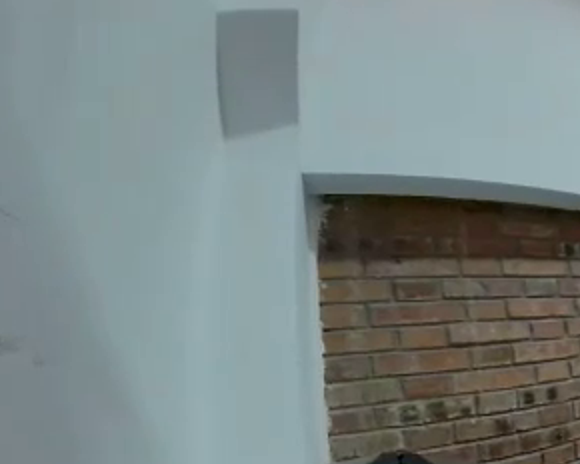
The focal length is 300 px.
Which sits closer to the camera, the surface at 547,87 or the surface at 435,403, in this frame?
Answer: the surface at 435,403
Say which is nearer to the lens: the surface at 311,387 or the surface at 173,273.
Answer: the surface at 173,273
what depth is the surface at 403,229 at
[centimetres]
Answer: about 73.5 centimetres
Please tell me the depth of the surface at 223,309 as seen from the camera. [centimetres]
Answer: about 50.5 centimetres
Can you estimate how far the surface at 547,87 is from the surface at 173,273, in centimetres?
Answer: about 109.6 centimetres
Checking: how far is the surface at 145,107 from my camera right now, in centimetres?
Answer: about 38.7 centimetres
